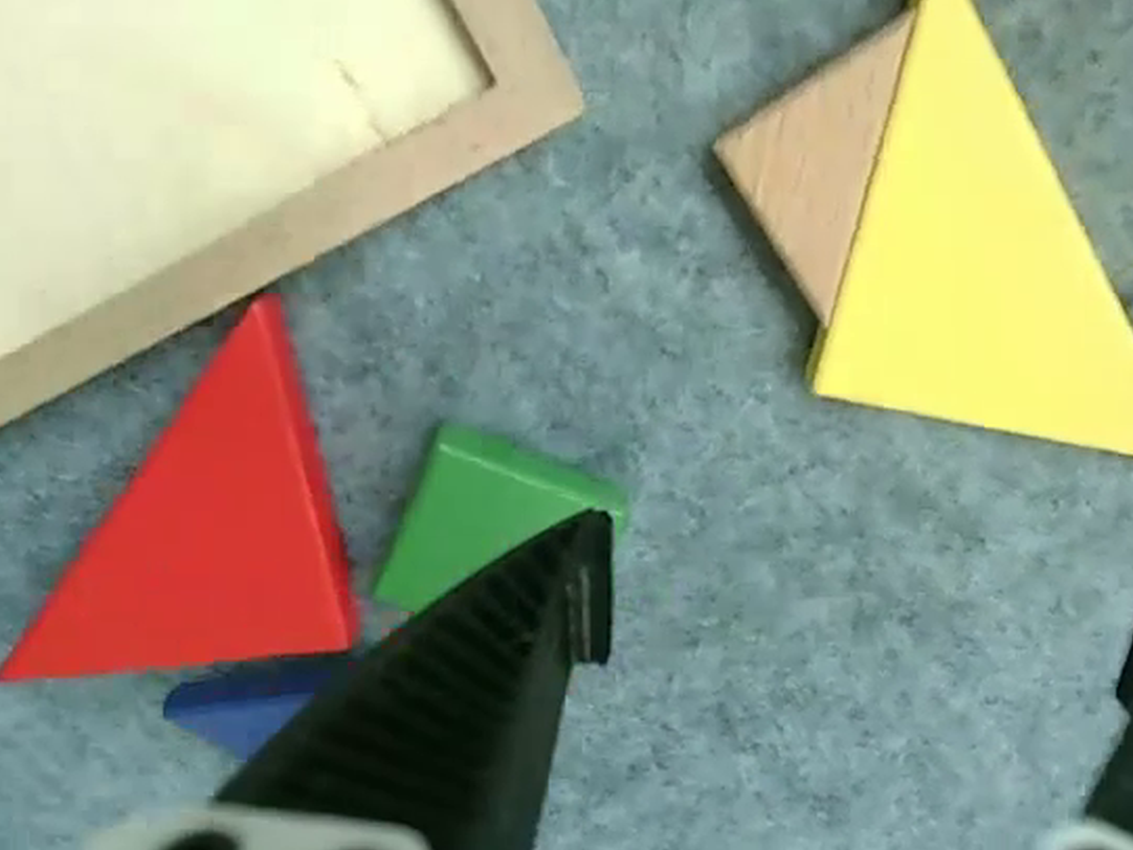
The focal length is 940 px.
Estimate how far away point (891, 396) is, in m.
0.15
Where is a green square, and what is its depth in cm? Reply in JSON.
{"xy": [489, 495], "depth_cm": 16.0}
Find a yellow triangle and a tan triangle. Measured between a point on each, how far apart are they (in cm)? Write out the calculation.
Yellow triangle: at (976, 317), depth ~ 15.0 cm
Tan triangle: at (801, 160), depth ~ 14.1 cm
Offset across the image ~ 3.7 cm
Depth offset = 15.0 - 14.1 = 0.9 cm
Straight-line distance = sqrt(offset across the image**2 + depth offset**2) = sqrt(3.7**2 + 0.9**2) = 3.8 cm
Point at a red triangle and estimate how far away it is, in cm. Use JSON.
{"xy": [214, 564], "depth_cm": 16.5}
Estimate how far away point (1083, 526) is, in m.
0.18
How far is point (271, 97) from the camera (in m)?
0.14
